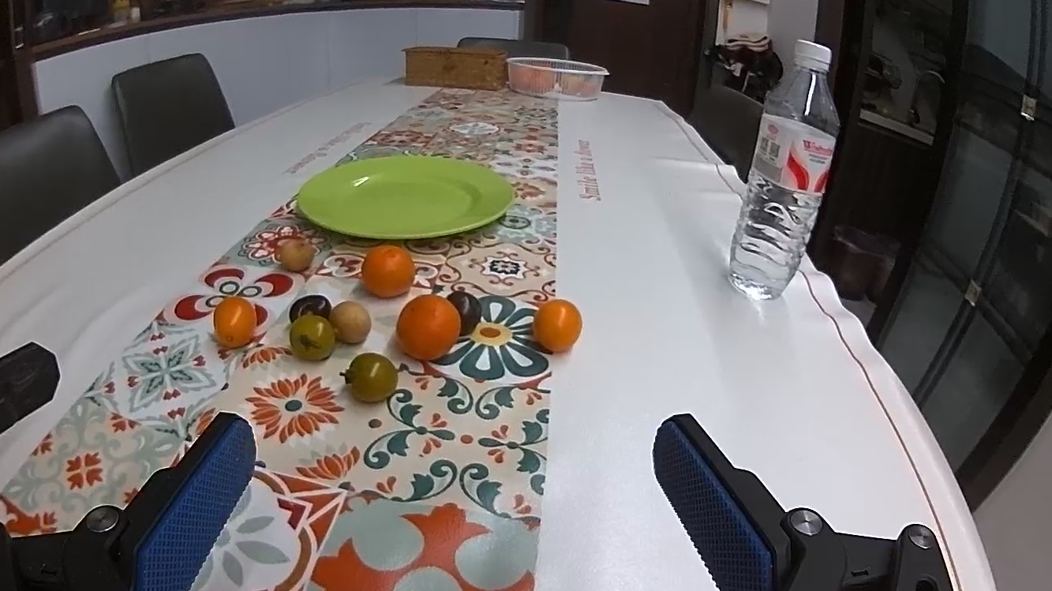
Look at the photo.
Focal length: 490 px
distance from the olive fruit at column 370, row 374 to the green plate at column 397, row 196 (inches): 11.4
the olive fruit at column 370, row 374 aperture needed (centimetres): 2.8
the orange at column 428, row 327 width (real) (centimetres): 3.7
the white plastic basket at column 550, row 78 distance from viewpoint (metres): 1.073
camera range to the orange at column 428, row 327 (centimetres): 28.2
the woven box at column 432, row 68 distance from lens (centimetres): 116.8
